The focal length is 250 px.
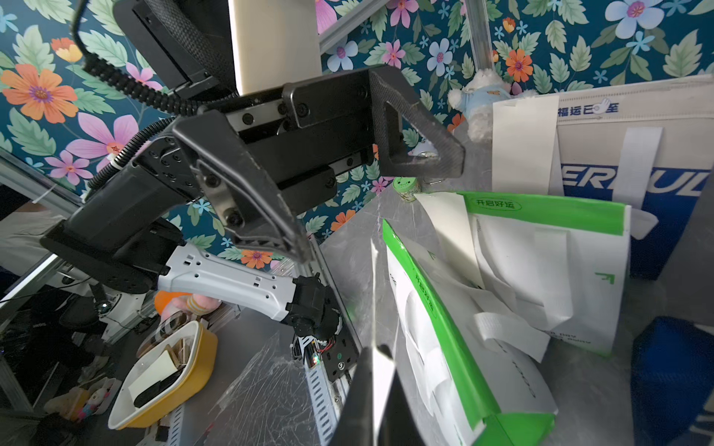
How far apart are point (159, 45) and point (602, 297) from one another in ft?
1.34

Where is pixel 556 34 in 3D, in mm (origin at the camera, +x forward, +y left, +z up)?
(557, -417, 381)

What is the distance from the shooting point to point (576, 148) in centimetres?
29.2

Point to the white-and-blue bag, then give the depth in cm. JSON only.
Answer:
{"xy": [633, 154], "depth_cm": 25.8}

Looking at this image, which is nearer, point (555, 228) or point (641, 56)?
point (555, 228)

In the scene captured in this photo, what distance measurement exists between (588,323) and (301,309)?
41.2 cm

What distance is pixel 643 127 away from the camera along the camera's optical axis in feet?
0.80

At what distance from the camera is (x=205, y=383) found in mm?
634

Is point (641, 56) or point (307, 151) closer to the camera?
point (307, 151)

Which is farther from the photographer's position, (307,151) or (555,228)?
(555,228)

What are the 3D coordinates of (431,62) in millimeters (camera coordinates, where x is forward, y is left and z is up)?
(699, -176, 403)

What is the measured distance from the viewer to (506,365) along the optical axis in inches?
8.33

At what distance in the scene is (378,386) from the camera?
0.07m

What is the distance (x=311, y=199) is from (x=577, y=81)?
28.72 inches

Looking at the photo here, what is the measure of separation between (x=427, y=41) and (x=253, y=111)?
2.269ft

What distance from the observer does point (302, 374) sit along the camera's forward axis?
1.716 feet

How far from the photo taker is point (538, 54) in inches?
24.23

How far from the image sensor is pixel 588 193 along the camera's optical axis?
0.32 metres
